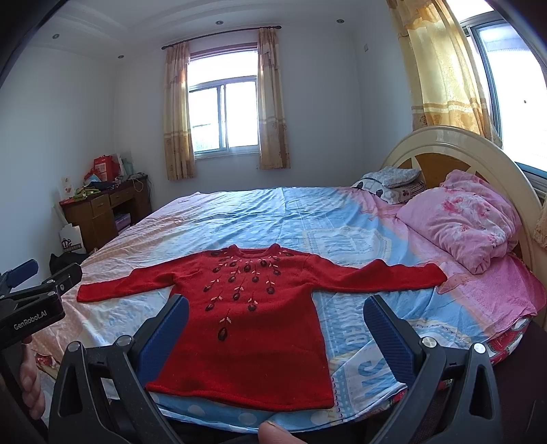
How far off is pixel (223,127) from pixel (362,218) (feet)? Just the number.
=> 6.7
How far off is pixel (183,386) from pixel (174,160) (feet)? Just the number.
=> 8.0
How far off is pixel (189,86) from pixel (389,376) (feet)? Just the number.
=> 9.7
